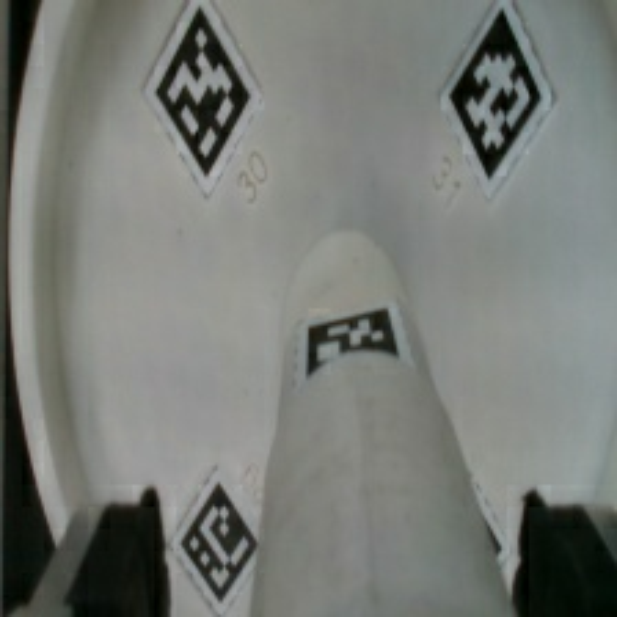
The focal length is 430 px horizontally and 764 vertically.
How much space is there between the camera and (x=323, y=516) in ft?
0.192

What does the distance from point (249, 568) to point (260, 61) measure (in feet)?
0.324

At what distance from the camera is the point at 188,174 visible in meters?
0.134

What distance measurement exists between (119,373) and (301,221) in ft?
0.219

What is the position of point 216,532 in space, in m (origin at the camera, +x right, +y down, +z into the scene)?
(-0.034, 0.046, 0.155)

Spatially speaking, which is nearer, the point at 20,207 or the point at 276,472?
the point at 276,472

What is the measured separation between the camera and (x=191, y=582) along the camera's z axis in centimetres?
15.8

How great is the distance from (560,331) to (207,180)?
117 mm

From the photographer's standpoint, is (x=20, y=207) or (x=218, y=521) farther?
(x=218, y=521)

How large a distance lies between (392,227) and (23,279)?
11.0cm

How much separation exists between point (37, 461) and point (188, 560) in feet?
0.171

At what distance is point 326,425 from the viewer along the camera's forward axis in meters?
0.071

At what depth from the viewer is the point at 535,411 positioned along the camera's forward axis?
0.485ft

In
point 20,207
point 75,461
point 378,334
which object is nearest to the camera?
point 378,334

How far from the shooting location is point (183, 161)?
5.26 inches

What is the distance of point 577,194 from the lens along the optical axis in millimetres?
136

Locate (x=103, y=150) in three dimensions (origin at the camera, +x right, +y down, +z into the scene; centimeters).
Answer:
(-6.4, -2.6, 13.2)

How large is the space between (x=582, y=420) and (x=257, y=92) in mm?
124

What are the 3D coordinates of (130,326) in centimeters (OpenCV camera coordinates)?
(-5.9, 0.4, 14.2)

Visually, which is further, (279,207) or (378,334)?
(279,207)

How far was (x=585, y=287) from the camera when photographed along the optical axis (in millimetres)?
141

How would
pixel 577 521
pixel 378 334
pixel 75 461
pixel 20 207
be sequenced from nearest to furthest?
pixel 577 521 → pixel 378 334 → pixel 20 207 → pixel 75 461

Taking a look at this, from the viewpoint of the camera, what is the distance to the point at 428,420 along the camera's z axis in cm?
7.3
